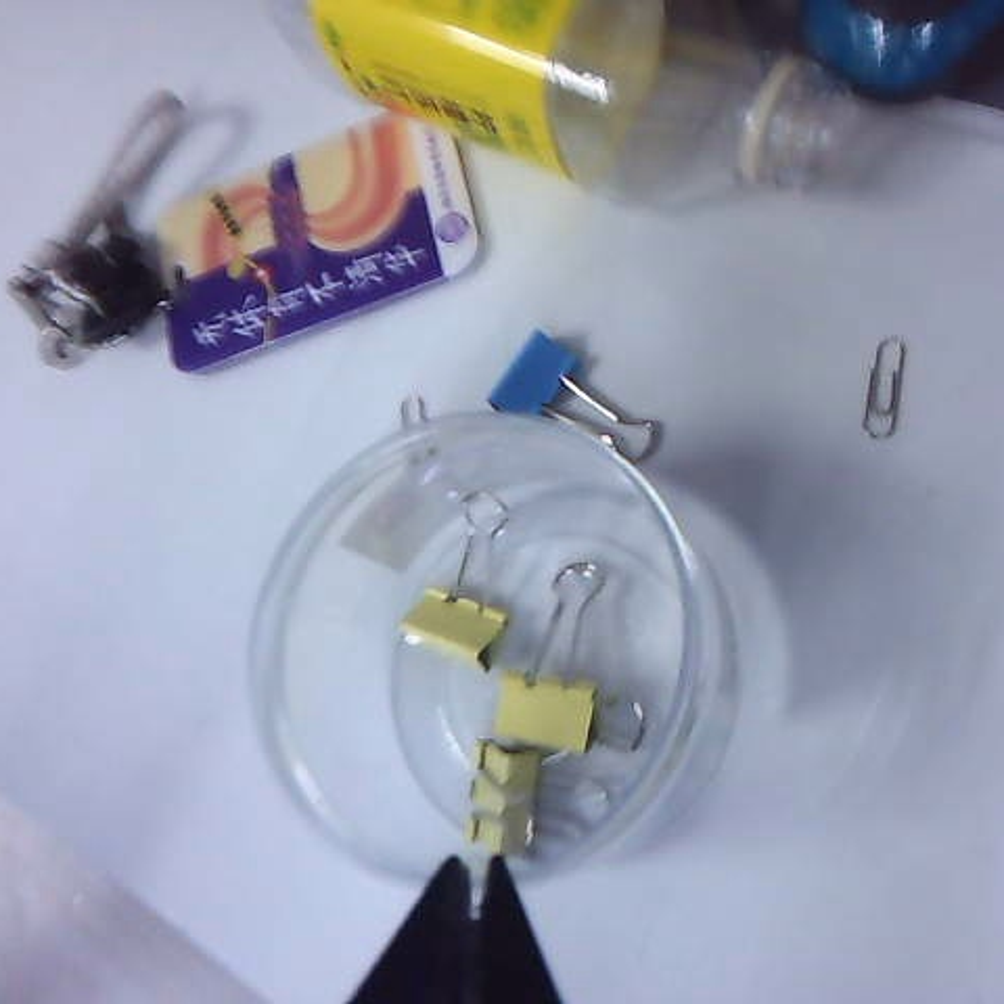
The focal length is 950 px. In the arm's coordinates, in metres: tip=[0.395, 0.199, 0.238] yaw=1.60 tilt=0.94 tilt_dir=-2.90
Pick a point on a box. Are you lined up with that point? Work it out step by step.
Box: pixel (310, 630)
Where the gripper would land, going straight down: (707, 870)
Offset right in the picture ≈ -0.114 m
Offset up in the picture ≈ 0.062 m
Picture right, in the arm's axes = (cos(yaw), sin(yaw)) = (cos(1.60), sin(1.60)) = (-0.029, 1.000)
Picture up, in the arm's axes = (-sin(yaw), cos(yaw)) = (-1.000, -0.029)
Move = offset right · picture right + offset up · picture up = -0.114 · (-0.029, 1.000) + 0.062 · (-1.000, -0.029) = (-0.059, -0.116) m
Goal = tip + move = (0.395, 0.199) + (-0.059, -0.116) = (0.336, 0.083) m
Distance to move = √((-0.059)² + (-0.116)²) = 0.130 m
Lined up (within 0.02 m)? 0.130 ≥ 0.02, so no
